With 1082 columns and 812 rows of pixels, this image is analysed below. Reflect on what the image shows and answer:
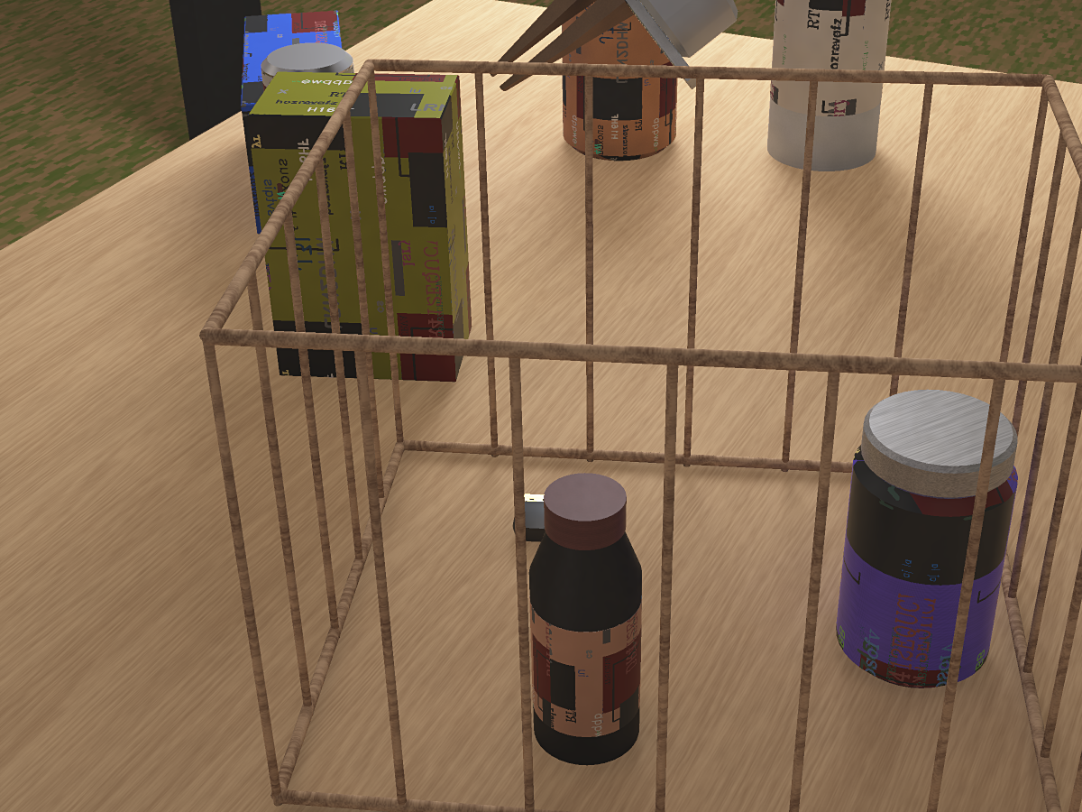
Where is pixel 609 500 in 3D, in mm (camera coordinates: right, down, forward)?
(25, 34, 572)

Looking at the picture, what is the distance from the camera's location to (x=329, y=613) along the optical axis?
2.217ft

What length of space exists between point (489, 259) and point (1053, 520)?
0.922ft

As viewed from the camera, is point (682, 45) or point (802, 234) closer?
point (802, 234)

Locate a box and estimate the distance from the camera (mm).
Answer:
[410,209], 808 mm

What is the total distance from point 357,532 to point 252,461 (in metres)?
0.112

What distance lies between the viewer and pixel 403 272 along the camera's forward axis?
828mm

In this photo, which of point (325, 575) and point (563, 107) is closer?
point (325, 575)

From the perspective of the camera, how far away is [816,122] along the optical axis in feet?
3.508

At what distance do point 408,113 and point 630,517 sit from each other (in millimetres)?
228

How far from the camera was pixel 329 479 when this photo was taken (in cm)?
78.5

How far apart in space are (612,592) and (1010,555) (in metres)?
0.239

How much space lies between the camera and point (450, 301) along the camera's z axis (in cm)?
83.4

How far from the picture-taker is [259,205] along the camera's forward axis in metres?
0.815

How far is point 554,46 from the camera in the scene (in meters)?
0.838

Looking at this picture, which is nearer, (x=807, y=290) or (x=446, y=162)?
(x=446, y=162)

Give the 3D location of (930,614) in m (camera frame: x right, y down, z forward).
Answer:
(0.153, 0.082, 0.621)

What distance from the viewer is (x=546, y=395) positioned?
0.848 m
